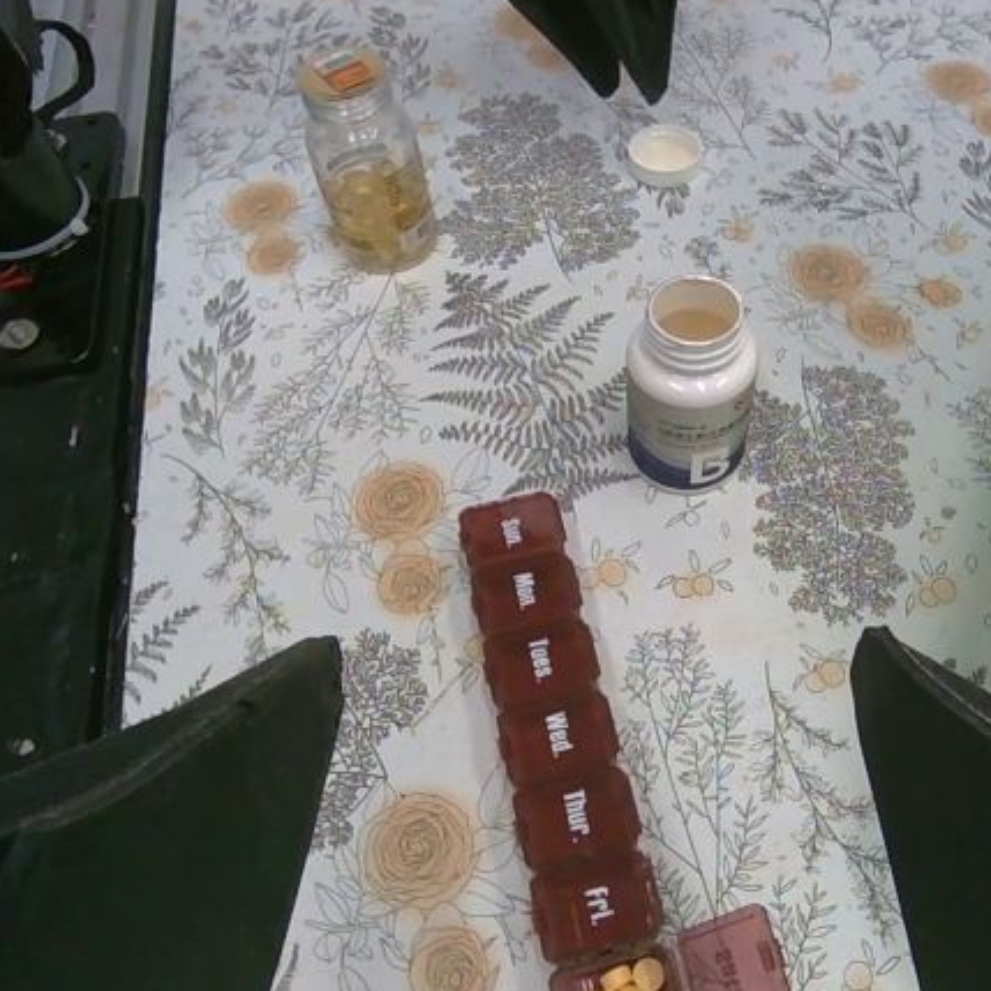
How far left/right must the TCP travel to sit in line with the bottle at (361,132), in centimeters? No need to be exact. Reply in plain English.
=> That's 11 cm left.
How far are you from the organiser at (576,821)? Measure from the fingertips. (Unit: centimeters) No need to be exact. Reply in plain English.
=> About 17 cm from the organiser at (576,821).
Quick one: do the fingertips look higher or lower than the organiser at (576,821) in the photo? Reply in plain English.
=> In the photo, the fingertips appear higher than the organiser at (576,821).
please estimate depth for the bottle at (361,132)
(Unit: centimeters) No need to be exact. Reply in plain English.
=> 40 cm from the camera.
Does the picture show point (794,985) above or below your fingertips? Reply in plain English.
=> Point (794,985) appears below the fingertips in the picture.
